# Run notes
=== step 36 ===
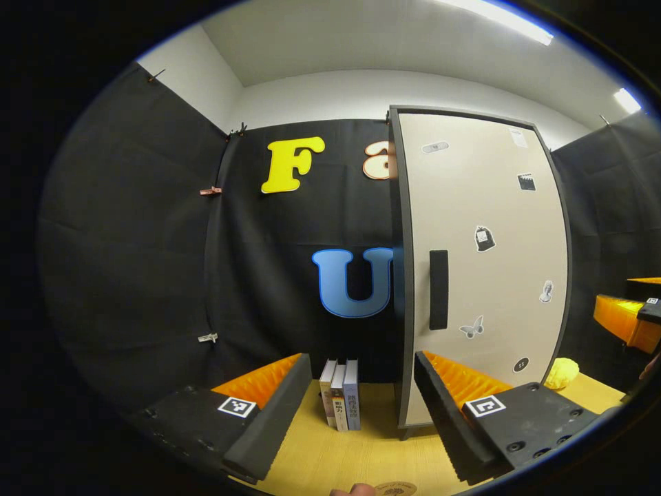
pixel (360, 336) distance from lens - 31 inches
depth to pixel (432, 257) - 13 inches
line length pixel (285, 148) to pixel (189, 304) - 35 inches
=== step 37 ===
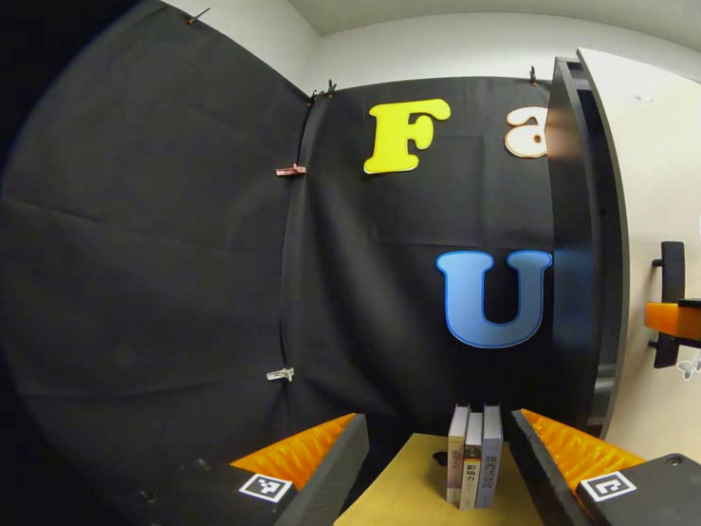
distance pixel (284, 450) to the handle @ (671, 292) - 11 inches
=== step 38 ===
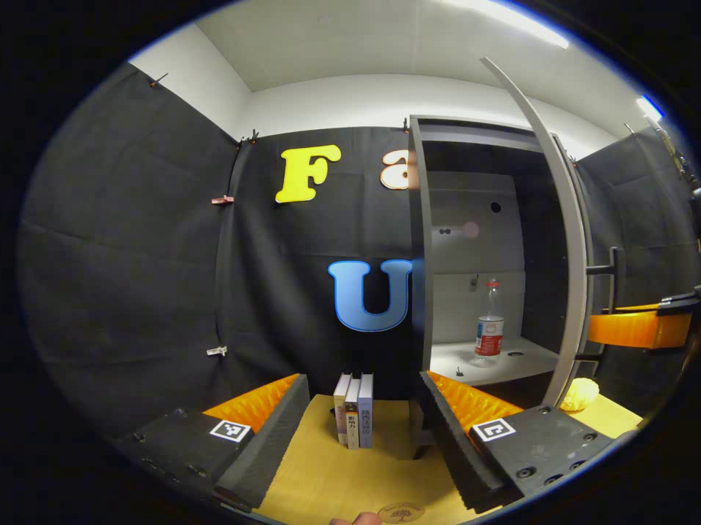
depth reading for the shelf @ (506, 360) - 17 inches
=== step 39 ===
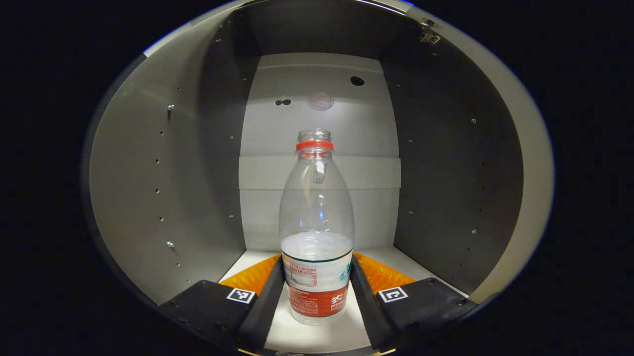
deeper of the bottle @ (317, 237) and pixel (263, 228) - pixel (263, 228)
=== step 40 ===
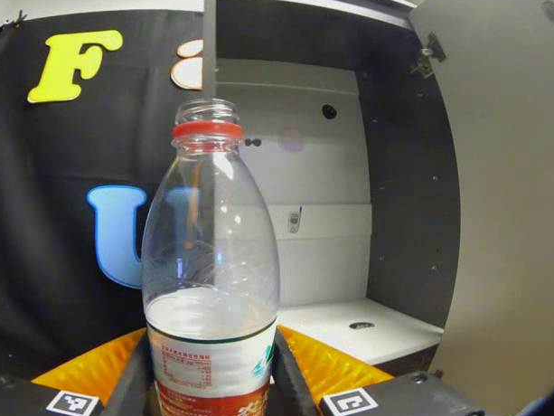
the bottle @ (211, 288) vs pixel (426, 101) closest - the bottle @ (211, 288)
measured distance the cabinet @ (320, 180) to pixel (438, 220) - 10 inches
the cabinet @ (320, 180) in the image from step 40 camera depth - 23 inches
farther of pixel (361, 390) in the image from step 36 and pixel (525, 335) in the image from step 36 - pixel (361, 390) in the image from step 36
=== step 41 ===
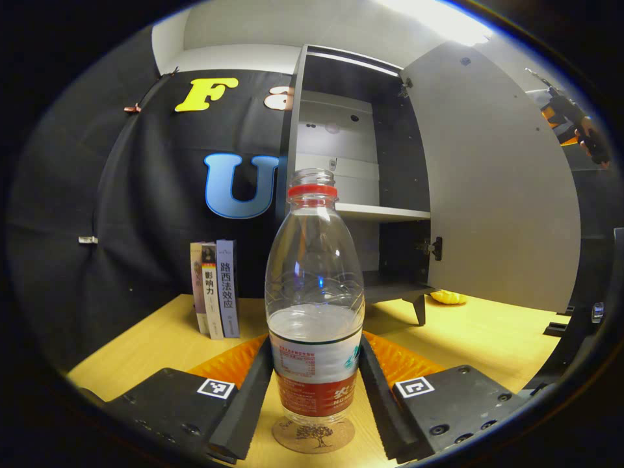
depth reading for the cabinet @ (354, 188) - 27 inches
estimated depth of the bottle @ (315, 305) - 4 inches
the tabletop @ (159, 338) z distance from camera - 13 inches
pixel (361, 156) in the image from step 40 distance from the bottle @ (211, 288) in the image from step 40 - 23 inches
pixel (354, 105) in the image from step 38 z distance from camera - 38 inches
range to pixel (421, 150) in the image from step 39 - 9 inches
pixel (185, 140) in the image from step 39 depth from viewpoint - 5 inches
